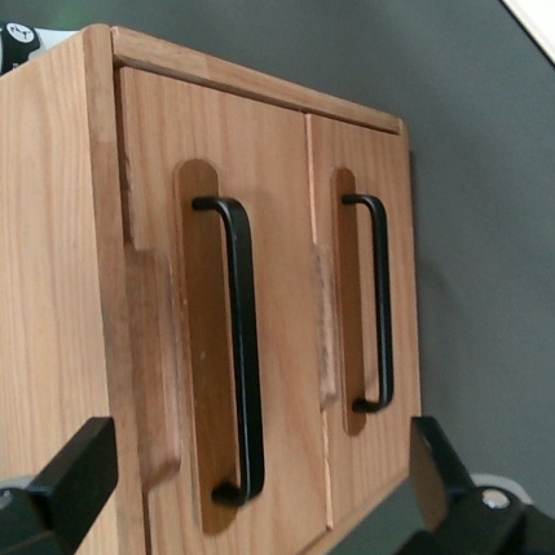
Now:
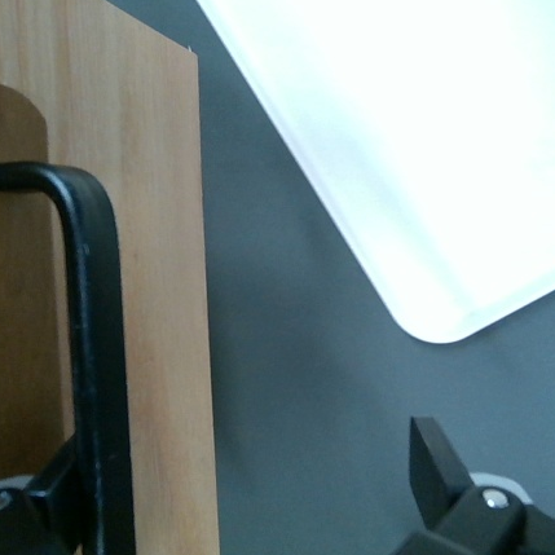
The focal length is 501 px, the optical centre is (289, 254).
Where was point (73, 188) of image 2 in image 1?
moved
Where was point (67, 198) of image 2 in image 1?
moved
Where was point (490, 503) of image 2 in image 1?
on the gripper
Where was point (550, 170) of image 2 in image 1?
out of view
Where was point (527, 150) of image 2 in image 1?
out of view
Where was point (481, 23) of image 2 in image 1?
out of view
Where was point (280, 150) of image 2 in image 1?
out of view
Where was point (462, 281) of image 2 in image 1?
out of view
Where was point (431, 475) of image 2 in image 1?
on the gripper
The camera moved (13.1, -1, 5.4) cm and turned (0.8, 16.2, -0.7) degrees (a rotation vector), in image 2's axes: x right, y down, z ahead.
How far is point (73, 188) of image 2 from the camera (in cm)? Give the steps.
In image 1: it moved, so can't triangulate
Depth by eye ≈ 12.0 cm
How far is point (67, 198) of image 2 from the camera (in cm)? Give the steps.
In image 1: it moved, so can't triangulate
Depth by eye ≈ 11.9 cm
